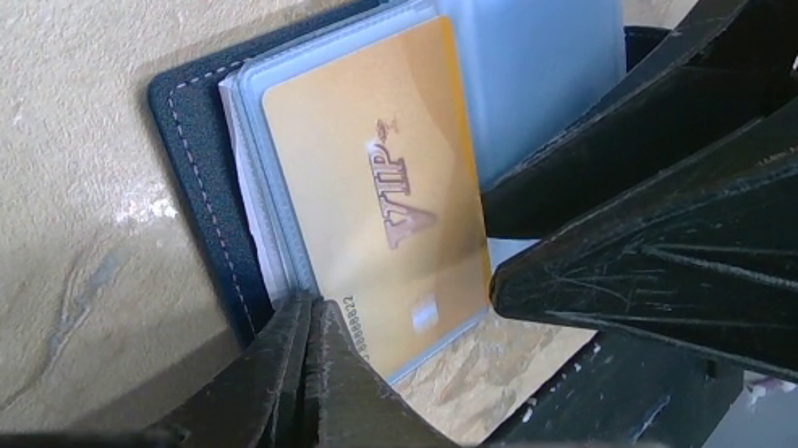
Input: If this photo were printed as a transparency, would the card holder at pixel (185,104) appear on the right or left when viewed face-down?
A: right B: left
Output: A
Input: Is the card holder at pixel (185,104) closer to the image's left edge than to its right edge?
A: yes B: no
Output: A
